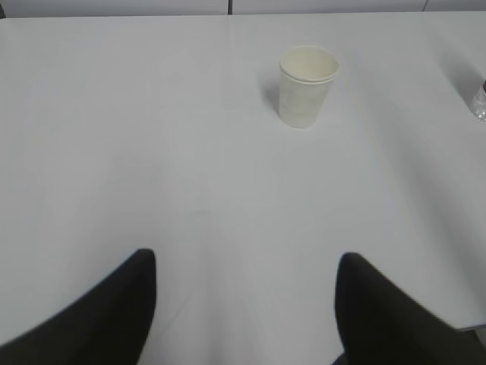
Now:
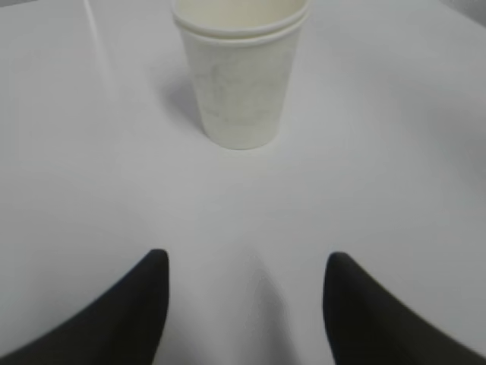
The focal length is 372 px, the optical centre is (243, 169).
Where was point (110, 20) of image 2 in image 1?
[243, 37]
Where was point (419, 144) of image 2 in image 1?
[379, 147]
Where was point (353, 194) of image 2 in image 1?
[336, 158]
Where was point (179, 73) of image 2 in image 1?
[273, 80]
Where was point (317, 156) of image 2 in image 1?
[327, 139]
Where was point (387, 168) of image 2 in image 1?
[357, 152]
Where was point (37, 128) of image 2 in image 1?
[202, 92]
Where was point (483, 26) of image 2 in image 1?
[461, 93]
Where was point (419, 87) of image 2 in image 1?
[397, 119]
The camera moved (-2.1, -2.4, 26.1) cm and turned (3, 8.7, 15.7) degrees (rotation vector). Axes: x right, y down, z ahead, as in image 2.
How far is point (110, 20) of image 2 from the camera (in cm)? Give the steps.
In image 1: (243, 37)
Lens distortion: small
With the camera's turn undone = (243, 37) rotated by (-3, -8.7, -15.7) degrees = (154, 69)
Disparity in y = 69 − 20 = 49 px
Pixels from centre = 69 − 169 = -100 px
Depth = (focal length × move down − pixels from centre × move ahead) ÷ disparity = (372 × (-2.4) − (-100) × 26.1) ÷ 49 = (-892.8 − (-2610)) ÷ 49 = 1717.2 ÷ 49 = 35.0 cm
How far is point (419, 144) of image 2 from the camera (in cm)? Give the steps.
In image 1: (379, 147)
Lens distortion: small
With the camera's turn undone = (379, 147) rotated by (-3, -8.7, -15.7) degrees = (310, 140)
Disparity in x = 310 − 419 = -109 px
Pixels from centre = 310 − 243 = 67 px
Depth = (focal length × move right − pixels from centre × move ahead) ÷ disparity = (372 × (-2.1) − 67 × 26.1) ÷ (-109) = (-781.2 − 1748.7) ÷ (-109) = -2529.9 ÷ (-109) = 23.2 cm
